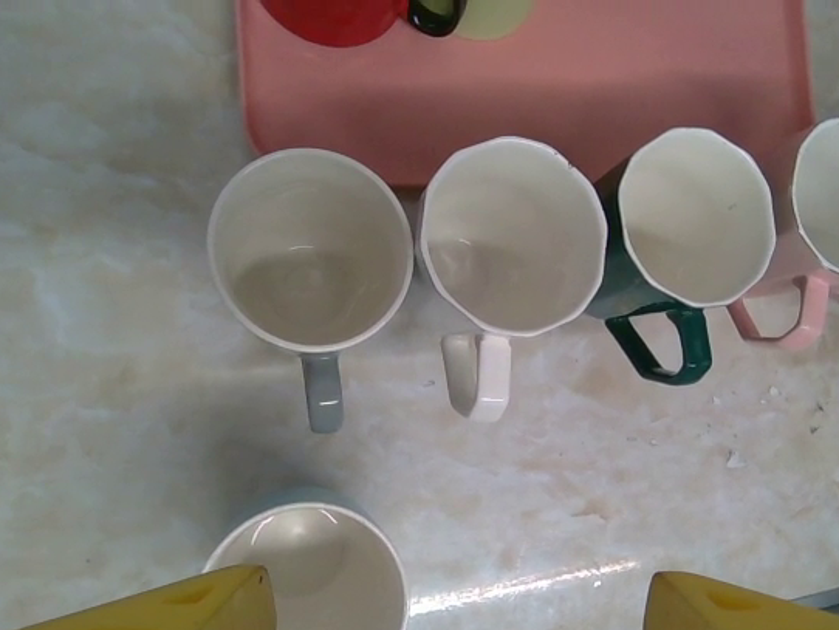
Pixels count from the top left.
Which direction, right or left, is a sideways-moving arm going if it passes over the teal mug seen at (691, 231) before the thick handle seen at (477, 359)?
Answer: Left.
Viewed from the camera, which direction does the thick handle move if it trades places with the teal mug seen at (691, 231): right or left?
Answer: Right.
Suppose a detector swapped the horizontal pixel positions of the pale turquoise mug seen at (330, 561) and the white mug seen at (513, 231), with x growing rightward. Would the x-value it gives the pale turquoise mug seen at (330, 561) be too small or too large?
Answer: Too large.
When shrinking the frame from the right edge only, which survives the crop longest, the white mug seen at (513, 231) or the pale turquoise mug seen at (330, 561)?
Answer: The pale turquoise mug.
